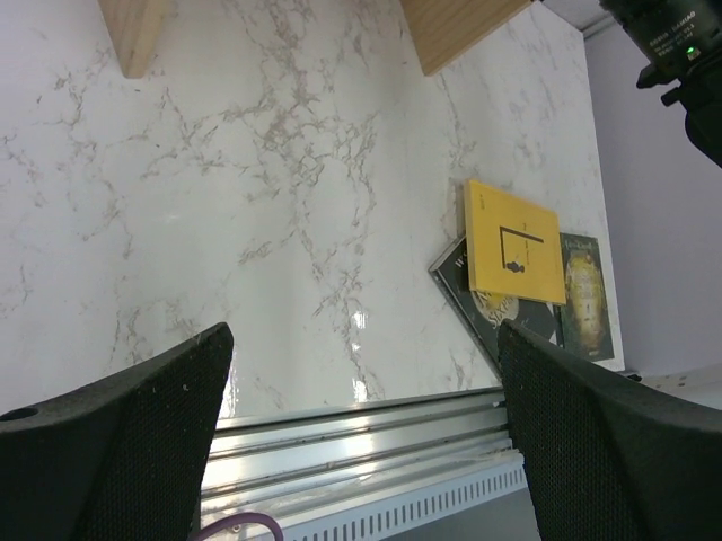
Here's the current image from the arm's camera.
the spot at pixel (x=639, y=449) camera range: 69 mm
distance the spot at pixel (x=700, y=517) to the spot at pixel (x=213, y=96): 463 mm
point-to-point distance the spot at pixel (x=623, y=516)–the spot at pixel (x=352, y=224): 440 mm
depth at the spot at pixel (x=352, y=224): 500 mm
depth at the spot at pixel (x=700, y=517): 60 mm
the spot at pixel (x=52, y=432) camera distance: 64 mm
the spot at pixel (x=213, y=96)/the spot at pixel (x=126, y=499) closer to camera: the spot at pixel (x=126, y=499)
the spot at pixel (x=623, y=516) depth from viewpoint: 75 mm
